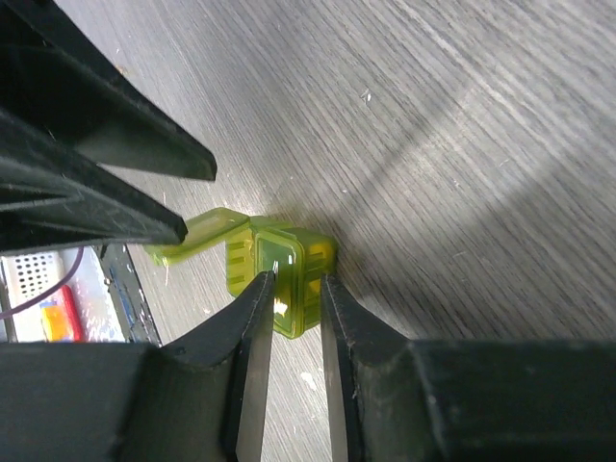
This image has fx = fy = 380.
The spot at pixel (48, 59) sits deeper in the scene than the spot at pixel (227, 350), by 5.2 centimeters.
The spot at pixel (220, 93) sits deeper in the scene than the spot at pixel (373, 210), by 6.8 centimeters.
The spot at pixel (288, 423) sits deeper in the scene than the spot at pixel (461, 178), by 9.3 centimeters.
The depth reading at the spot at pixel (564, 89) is 8.9 centimeters.
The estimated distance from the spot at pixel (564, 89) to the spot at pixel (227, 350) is 9.7 centimeters.
